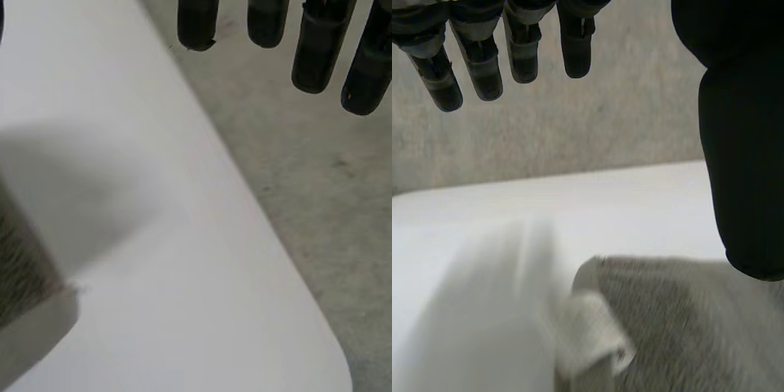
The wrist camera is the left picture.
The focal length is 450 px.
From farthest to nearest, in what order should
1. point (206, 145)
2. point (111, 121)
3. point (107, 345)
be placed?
1. point (206, 145)
2. point (111, 121)
3. point (107, 345)

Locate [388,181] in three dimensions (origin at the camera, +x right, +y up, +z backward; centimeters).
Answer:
(21.1, 1.6, -49.7)

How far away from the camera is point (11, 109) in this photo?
25.9 cm

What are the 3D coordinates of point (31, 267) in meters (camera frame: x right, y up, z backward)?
(-0.080, -0.035, -0.214)

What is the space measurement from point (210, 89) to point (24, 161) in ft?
1.081

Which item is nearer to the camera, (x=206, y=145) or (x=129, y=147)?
(x=129, y=147)

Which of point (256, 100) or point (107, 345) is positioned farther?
point (256, 100)

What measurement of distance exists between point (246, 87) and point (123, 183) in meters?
0.262

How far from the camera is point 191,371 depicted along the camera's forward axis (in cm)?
27.8

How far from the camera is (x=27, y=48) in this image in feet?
0.988

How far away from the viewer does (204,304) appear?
32.9 cm

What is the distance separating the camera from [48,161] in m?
0.263

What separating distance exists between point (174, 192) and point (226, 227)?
8.3 centimetres

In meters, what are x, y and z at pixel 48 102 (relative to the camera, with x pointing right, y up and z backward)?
(-0.098, 0.062, -0.291)

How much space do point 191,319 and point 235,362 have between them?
0.056m

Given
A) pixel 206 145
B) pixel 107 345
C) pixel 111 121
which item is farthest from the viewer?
pixel 206 145

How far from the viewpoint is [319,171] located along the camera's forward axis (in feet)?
1.702

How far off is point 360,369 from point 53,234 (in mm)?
481

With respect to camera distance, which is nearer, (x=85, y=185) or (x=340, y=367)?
(x=85, y=185)

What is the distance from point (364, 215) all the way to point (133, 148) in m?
0.297

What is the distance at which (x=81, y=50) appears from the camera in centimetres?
36.2

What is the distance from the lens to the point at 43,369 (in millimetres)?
190

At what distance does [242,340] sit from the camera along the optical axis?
354 millimetres
